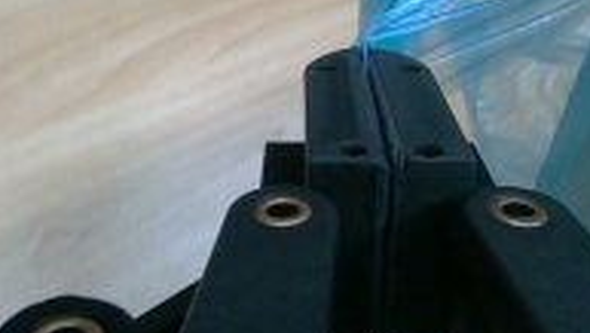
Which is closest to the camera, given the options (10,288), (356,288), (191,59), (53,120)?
(356,288)

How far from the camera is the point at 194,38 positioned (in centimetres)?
30.1

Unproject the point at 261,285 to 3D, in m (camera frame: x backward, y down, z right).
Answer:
(-0.065, 0.011, -0.003)

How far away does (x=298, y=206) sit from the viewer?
0.253 feet

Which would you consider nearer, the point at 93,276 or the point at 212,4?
the point at 93,276

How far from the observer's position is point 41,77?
0.268 meters

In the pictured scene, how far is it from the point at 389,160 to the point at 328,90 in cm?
2.3

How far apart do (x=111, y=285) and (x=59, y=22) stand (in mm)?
124

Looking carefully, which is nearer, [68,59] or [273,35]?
[68,59]

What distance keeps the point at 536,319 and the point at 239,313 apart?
0.086 ft

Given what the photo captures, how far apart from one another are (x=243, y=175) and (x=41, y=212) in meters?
0.076

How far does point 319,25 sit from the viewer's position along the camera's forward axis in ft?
1.071

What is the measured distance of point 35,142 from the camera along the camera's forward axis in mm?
252

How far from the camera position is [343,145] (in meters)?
0.086

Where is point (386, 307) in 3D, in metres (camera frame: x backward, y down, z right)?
(-0.088, 0.018, 0.012)

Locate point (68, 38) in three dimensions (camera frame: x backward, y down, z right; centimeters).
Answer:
(-28.3, -5.6, -9.8)

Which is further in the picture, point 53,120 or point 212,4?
point 212,4

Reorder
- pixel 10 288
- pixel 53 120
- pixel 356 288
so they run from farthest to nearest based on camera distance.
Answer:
pixel 53 120 > pixel 10 288 > pixel 356 288

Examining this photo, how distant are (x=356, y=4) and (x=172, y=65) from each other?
110 mm

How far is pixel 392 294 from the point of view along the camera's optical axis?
0.087 meters

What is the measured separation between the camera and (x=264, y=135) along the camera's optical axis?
0.921ft

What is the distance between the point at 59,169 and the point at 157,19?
0.293 feet

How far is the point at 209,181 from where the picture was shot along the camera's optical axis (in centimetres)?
26.2
